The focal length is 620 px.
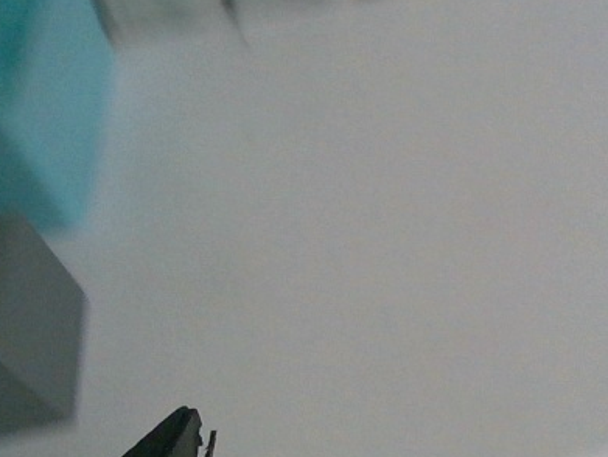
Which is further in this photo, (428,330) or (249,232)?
(249,232)

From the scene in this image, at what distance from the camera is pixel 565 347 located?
32.8 cm

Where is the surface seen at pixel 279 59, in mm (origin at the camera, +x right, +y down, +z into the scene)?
(-21, -148, 562)

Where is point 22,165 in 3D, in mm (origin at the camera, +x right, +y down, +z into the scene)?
(-165, -36, 389)

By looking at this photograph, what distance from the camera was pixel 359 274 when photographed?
388 millimetres

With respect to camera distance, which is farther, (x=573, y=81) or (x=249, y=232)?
(x=573, y=81)

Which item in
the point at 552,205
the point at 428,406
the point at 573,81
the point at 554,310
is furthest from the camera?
the point at 573,81

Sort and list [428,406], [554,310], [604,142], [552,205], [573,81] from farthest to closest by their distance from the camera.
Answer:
[573,81] → [604,142] → [552,205] → [554,310] → [428,406]

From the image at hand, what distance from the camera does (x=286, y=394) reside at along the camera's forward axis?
340mm

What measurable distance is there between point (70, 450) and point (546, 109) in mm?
395

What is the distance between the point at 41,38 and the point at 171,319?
20.9 centimetres

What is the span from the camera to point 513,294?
357 mm

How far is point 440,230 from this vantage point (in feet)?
1.31

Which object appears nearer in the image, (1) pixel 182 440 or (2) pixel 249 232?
(1) pixel 182 440

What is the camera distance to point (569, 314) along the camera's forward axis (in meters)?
0.34

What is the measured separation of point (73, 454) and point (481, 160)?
12.54 inches

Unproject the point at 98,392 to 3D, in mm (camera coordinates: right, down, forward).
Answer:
(-117, 95, 365)

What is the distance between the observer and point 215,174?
1.551ft

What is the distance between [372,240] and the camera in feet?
1.33

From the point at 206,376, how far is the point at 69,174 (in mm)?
182

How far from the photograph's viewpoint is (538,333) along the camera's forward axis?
337mm

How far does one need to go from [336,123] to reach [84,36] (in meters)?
0.22

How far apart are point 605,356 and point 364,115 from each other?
0.857ft
